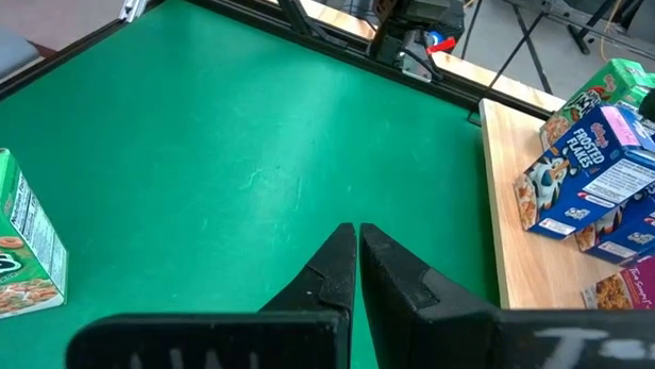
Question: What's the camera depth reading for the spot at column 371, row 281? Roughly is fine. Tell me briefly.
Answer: Somewhere near 9 cm.

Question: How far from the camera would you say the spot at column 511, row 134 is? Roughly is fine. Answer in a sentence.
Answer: It's roughly 47 cm from the lens.

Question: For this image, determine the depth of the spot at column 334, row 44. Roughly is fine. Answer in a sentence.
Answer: The depth is 56 cm.

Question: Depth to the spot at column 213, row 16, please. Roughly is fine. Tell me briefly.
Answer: About 56 cm.

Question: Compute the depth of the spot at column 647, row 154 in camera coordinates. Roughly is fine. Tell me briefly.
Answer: Maybe 27 cm.

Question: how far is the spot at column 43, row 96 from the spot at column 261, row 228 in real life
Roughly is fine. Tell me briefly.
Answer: About 28 cm apart.

